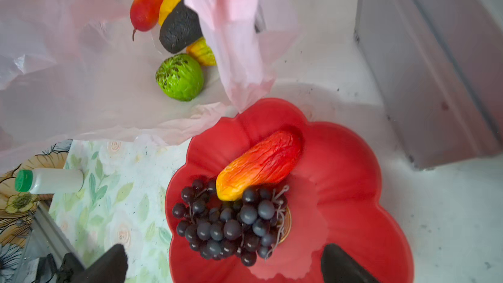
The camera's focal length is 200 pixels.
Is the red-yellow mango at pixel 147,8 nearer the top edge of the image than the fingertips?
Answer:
Yes.
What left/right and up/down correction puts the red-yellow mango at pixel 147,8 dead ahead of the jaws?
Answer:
Move 136 mm left and 115 mm up to align with the red-yellow mango at pixel 147,8.
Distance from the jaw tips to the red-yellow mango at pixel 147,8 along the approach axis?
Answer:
Roughly 337 mm ahead of the tips.
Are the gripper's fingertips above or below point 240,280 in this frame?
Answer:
The gripper's fingertips appear above point 240,280 in the frame.
